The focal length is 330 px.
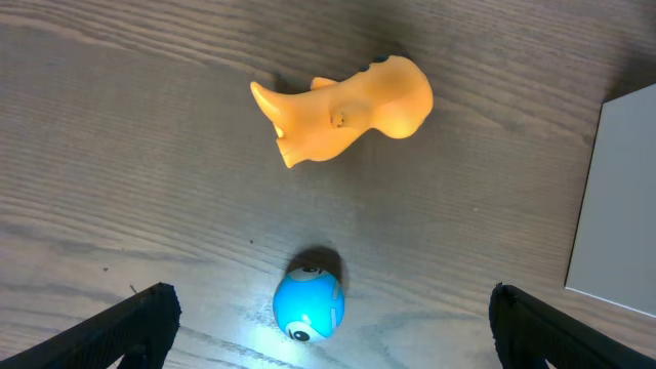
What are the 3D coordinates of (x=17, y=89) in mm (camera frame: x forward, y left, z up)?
(316, 300, 91)

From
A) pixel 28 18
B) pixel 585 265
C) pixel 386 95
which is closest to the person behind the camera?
pixel 386 95

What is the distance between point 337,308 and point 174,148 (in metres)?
0.209

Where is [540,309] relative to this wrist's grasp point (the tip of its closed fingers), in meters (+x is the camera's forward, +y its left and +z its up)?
(-0.020, -0.049, 0.005)

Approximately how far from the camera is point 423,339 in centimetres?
30.7

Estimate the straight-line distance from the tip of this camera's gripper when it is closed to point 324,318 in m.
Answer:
0.170

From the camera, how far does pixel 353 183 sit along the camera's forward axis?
31.6cm

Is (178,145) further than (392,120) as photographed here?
Yes

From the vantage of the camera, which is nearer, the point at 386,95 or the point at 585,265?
the point at 386,95

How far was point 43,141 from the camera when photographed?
31.3 centimetres

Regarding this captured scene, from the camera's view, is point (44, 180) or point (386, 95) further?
point (44, 180)

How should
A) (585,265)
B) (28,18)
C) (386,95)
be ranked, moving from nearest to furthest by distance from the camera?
1. (386,95)
2. (585,265)
3. (28,18)

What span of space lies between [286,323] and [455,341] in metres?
0.165

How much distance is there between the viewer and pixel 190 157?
0.315 meters

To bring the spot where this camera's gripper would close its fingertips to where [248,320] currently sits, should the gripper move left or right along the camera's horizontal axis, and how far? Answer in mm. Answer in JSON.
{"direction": "left", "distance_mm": 74}

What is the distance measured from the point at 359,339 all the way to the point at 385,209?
12.3 centimetres

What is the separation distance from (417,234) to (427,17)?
21.4 cm

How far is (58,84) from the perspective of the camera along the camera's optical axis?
318 millimetres

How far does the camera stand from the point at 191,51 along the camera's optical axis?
0.323 metres

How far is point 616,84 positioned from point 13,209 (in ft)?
1.951

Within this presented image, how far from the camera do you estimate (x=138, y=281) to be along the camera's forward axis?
306 mm

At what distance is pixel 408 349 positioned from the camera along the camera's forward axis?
30.6cm

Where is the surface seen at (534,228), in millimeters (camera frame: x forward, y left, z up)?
(317, -196, -41)

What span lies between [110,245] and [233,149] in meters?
0.145

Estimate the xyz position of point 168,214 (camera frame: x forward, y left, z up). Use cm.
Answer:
(31.1, 15.2, -2.8)

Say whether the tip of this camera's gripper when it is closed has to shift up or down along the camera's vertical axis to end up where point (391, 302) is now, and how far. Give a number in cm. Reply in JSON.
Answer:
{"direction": "down", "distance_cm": 7.6}

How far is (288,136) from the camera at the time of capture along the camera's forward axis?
0.859 ft
